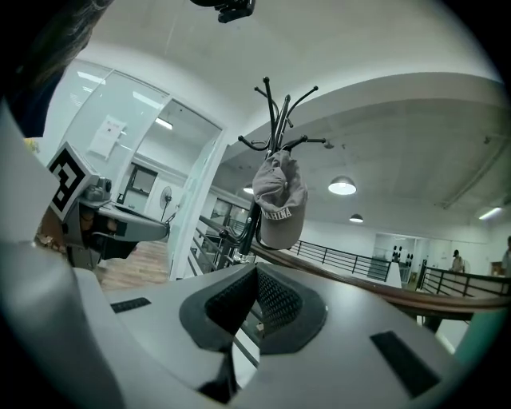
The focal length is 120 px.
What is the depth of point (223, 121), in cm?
164.5
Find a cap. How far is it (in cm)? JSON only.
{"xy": [279, 186], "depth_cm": 27.3}
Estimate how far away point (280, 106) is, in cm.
102.7
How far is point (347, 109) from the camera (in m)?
0.685
